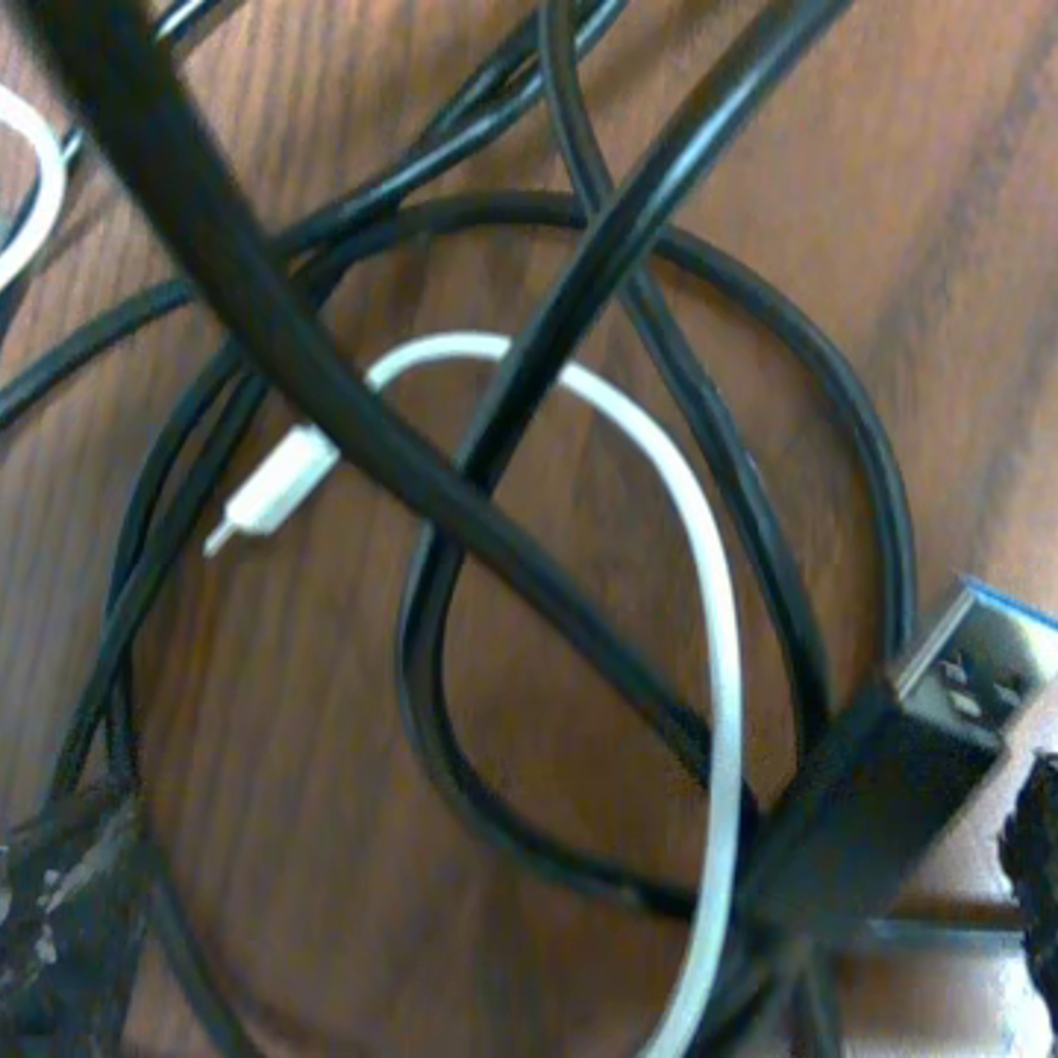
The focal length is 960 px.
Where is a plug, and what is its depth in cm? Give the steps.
Location: (900, 765)
Opposite edges: (836, 717), (960, 812)
Apparent size = √((960 − 836)² + (812 − 717)²) = 156 px
Actual size ≈ 1.6 cm
Depth = focal length × actual size / apparent size = 960 × 1.6 / 156 = 9.8 cm
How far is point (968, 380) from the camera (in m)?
0.129
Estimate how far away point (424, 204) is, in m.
0.150
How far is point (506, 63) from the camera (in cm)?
14.9
